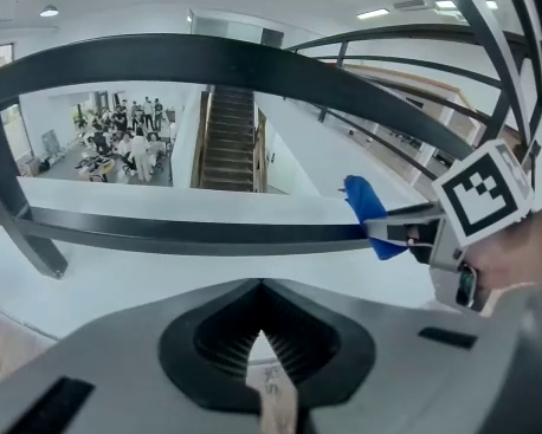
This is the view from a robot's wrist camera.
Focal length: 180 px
Tell me which of the point at [387, 73] and the point at [337, 71] sits nearer to the lens. Use a full sentence.
Answer: Weighing the point at [387, 73] against the point at [337, 71] for camera distance, the nearer is the point at [337, 71].
How distant is the point at [240, 173] from the point at [244, 94] (meters)? Use a full sentence.
Answer: The distance from the point at [244, 94] to the point at [240, 173] is 2.65 metres.
Is the point at [244, 94] in excess of 2.5 metres from the lens?
Answer: yes
What's the distance to the point at [98, 149] from the camera position (meters)? Use a full sentence.
Answer: In this image, the depth of the point at [98, 149] is roughly 4.08 metres.
what's the real distance the point at [387, 73] to the point at [327, 28]
I need it in meters. Use a full sentence.
Answer: distance from the point at [387, 73] to the point at [327, 28] is roughly 5.29 metres
Is the separation between the point at [253, 164] and the camera under 6 metres?
Answer: yes
Let me know the depth of the point at [240, 173]. I need it in meters. Use a full sentence.
Answer: The distance from the camera to the point at [240, 173] is 4.04 metres.
What depth would a depth sensor at the camera report for the point at [327, 28] (meters)? Use a full sentence.
Answer: The scene depth at the point at [327, 28] is 3.55 metres.
